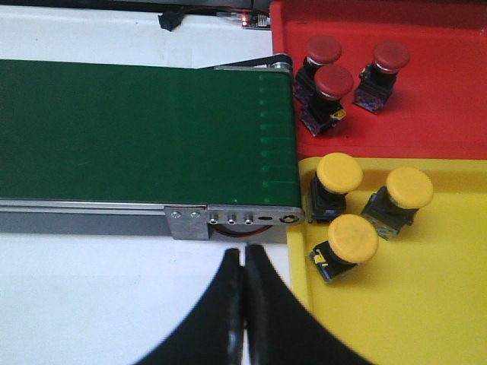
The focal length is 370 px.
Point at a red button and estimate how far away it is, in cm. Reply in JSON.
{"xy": [323, 49], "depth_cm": 38.3}
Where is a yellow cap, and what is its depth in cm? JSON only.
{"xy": [409, 186], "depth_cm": 30.5}
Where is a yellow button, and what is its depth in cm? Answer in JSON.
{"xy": [340, 174], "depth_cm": 30.9}
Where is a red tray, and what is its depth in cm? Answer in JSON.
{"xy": [434, 117], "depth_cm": 44.2}
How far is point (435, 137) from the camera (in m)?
0.427
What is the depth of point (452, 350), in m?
0.313
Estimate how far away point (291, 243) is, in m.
0.329
